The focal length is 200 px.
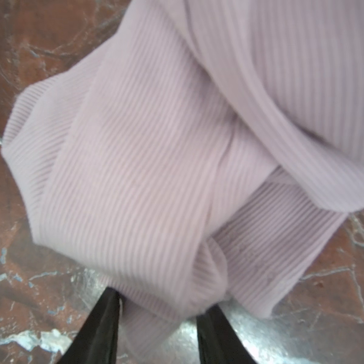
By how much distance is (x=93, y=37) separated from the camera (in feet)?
0.312

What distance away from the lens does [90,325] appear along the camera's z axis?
6.7 centimetres

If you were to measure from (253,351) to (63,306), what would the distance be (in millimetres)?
98

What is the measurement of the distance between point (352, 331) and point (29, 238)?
0.163 metres

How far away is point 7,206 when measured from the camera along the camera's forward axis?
0.099 metres

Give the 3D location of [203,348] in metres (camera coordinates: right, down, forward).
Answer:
(0.008, 0.058, 0.078)

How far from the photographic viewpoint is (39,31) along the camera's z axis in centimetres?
9.5

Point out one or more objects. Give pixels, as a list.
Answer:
- cloth (153, 158)

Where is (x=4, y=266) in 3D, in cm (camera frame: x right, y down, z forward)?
(-9.6, 4.3, 10.0)

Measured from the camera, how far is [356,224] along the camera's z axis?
10.2 cm

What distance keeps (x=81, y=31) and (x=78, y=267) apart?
0.111 metres

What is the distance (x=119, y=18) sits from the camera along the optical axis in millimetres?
95

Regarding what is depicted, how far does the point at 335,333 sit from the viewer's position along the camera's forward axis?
10.4cm

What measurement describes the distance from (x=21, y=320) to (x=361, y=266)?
0.171 meters

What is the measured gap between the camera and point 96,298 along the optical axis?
10.1cm
